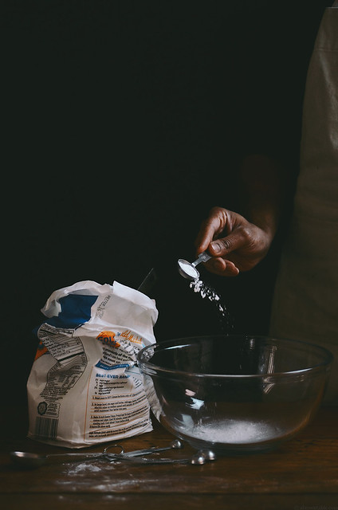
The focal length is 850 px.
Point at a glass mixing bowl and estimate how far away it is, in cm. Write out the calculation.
Pixel: (233, 389)
Opposite edges: (146, 389), (324, 389)
Apparent size = 324 - 146 = 178 px
True size ≈ 22.1 cm
Distance from the camera = focal length * true size / apparent size = 850 * 22.1 / 178 = 105.5 cm
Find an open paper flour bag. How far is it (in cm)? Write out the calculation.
Pixel: (91, 366)
Opposite edges: (72, 447), (108, 284)
Apparent size = sqrt((108 - 72)^2 + (447 - 284)^2) = 167 px
True size ≈ 21.7 cm
Distance from the camera = focal length * true size / apparent size = 850 * 21.7 / 167 = 110.4 cm
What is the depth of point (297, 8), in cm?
143.1
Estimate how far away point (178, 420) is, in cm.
106.5
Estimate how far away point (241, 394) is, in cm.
102.3
